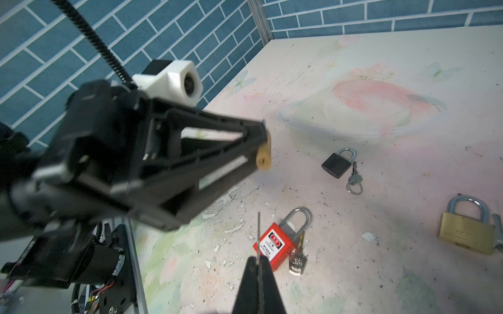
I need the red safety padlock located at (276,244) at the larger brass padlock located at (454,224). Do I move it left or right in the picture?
right
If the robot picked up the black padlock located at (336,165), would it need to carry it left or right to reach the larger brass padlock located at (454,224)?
right
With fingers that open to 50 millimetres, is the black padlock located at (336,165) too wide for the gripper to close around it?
no
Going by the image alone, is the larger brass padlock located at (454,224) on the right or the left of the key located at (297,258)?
right
